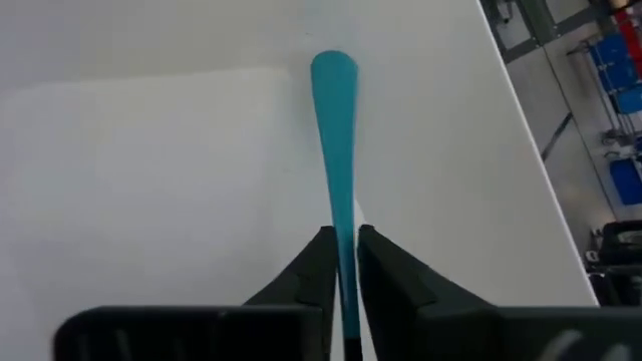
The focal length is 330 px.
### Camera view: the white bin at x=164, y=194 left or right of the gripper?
That's left.

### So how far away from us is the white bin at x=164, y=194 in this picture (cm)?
The white bin at x=164, y=194 sits about 10.8 centimetres away.

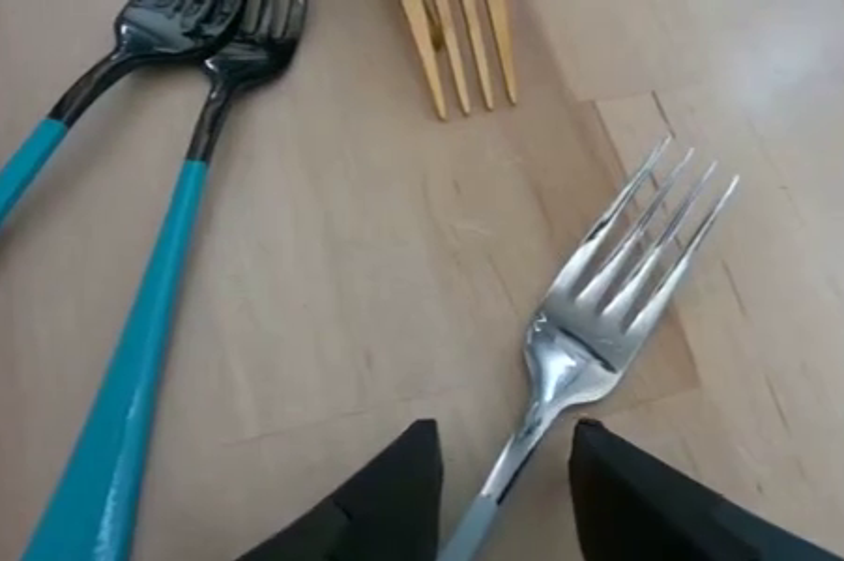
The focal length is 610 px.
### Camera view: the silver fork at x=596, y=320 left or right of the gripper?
That's right.

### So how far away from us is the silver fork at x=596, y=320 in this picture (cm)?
The silver fork at x=596, y=320 sits about 12.0 centimetres away.

